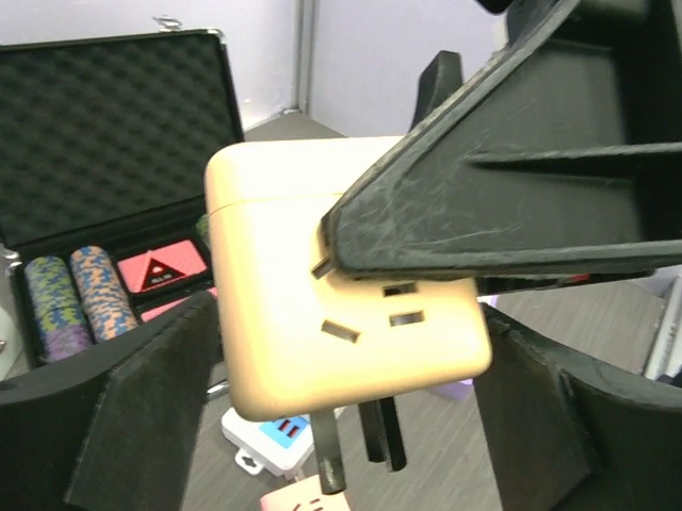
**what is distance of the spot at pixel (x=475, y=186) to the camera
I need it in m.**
0.094 m

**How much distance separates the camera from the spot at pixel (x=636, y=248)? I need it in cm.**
9.0 cm

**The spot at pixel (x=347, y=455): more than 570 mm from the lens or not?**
no

